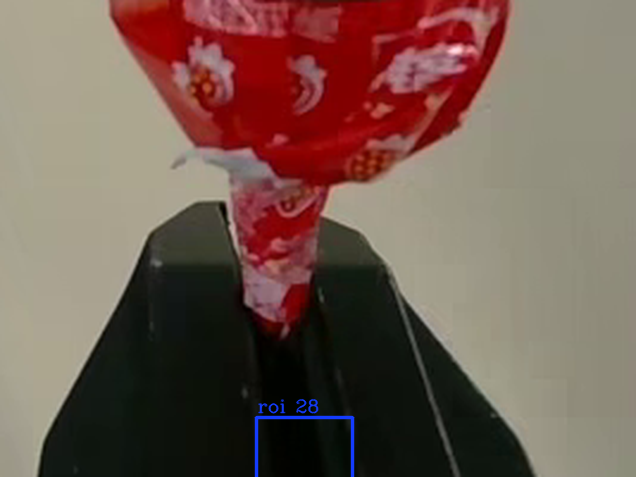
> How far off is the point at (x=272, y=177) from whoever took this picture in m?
Roughly 0.067 metres.
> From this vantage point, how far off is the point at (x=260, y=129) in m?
It's roughly 0.064 metres from the lens.
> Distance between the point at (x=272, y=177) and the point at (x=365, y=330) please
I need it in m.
roughly 0.014 metres
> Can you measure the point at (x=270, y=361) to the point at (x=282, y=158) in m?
About 0.019 metres, straight-line.
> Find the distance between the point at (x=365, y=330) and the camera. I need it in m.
0.072 metres, roughly.
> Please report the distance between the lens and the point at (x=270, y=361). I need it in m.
The point at (x=270, y=361) sits about 0.076 metres away.
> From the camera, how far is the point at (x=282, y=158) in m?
It's roughly 0.065 metres from the lens.
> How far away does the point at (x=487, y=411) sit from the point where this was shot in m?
Estimated at 0.070 metres.
